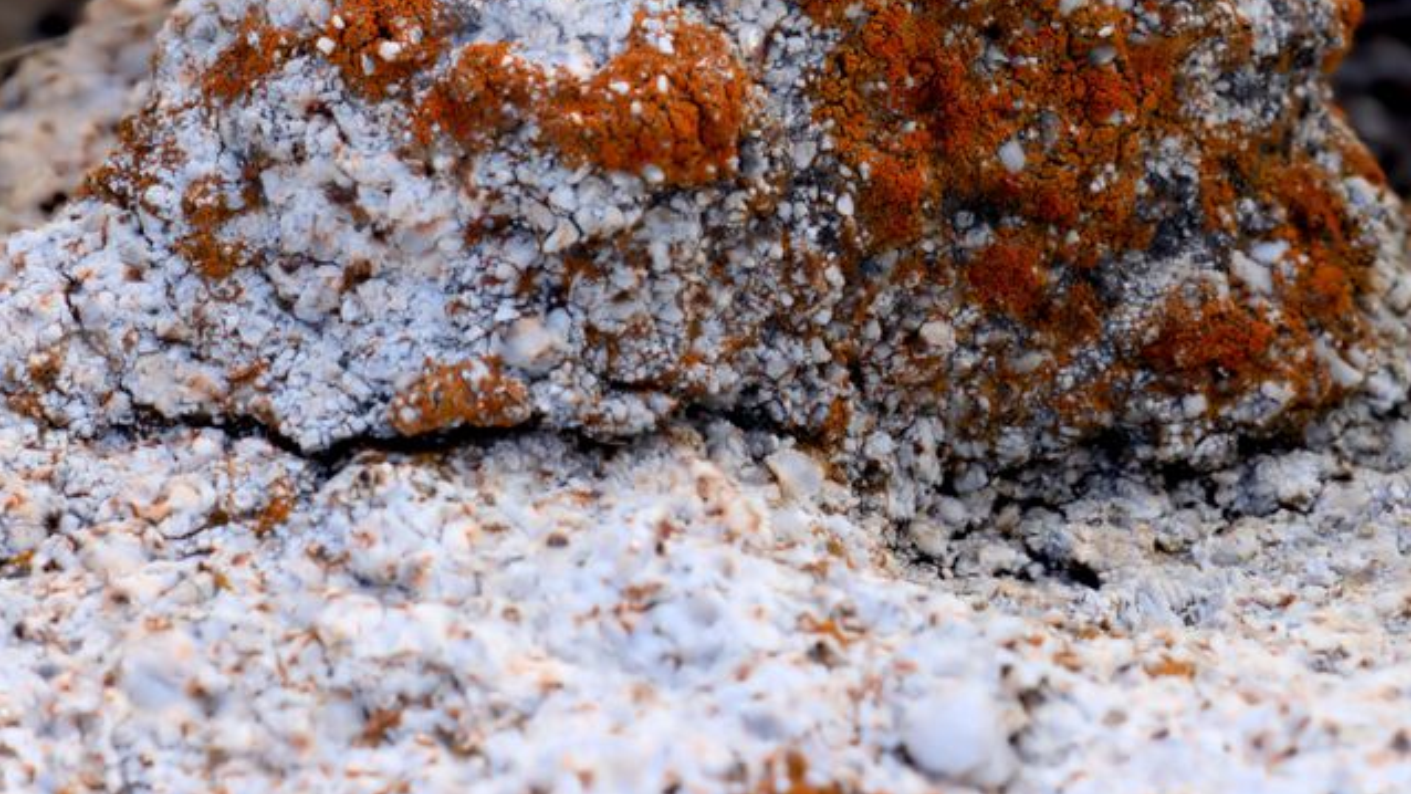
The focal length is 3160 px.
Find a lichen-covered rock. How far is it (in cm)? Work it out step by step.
Pixel: (744, 71)
Endpoints: (155, 85), (1343, 49)
Size in the image = √((1343 − 155)² + (85 − 49)²) = 1189 px
Physical size ≈ 19.0 cm
Depth = focal length × physical size ÷ size in the image = 3160 × 19.0 ÷ 1189 = 50.5 cm
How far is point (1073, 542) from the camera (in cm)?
52.1
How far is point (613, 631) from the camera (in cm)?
45.5
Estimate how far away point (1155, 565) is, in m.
0.517
